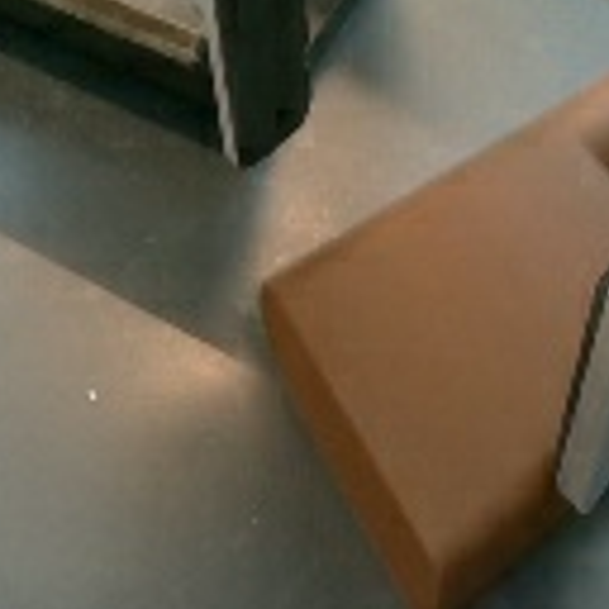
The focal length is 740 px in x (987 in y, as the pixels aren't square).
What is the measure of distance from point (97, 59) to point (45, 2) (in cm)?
4.2

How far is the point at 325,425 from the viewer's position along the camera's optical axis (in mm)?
147

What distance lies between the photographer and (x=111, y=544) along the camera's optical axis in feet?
0.490

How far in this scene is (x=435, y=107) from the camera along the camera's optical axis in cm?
21.5

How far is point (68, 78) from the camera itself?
22.6 cm

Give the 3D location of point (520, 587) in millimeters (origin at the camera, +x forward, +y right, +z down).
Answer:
(139, 43, 42)

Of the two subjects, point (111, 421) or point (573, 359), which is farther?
point (111, 421)

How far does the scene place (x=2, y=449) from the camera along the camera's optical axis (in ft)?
0.532

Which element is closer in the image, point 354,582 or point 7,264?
point 354,582

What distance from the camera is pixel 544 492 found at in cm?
12.7

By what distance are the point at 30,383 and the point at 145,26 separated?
6.5 centimetres

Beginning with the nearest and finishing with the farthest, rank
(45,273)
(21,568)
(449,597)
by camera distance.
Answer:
(449,597)
(21,568)
(45,273)

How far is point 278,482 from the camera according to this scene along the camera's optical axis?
0.154 meters

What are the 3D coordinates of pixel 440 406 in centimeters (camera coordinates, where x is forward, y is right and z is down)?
(13.3, 2.5, 1.4)

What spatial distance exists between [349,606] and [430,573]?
24 mm

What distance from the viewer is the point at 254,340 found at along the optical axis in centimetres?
17.4

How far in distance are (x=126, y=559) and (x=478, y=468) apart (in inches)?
2.79

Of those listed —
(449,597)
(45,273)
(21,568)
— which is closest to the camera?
(449,597)

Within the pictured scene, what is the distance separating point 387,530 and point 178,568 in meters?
0.043

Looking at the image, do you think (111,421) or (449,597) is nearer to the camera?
(449,597)

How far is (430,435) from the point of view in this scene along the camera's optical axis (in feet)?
0.427

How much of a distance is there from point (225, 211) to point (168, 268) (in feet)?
0.064

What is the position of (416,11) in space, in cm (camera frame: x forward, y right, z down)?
(23.8, 3.5, -6.8)
